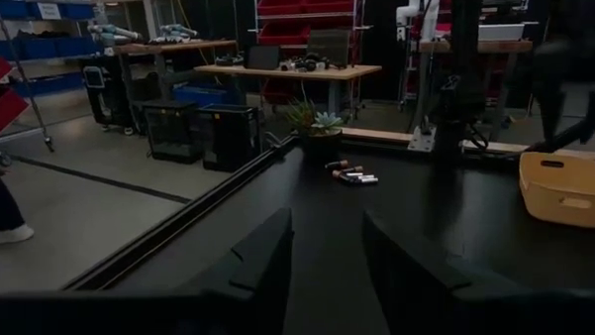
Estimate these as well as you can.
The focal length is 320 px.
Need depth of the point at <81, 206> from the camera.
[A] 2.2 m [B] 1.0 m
[A]
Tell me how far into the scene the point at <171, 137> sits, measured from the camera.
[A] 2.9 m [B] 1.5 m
[A]
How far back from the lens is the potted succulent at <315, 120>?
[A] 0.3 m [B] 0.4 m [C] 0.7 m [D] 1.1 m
[C]
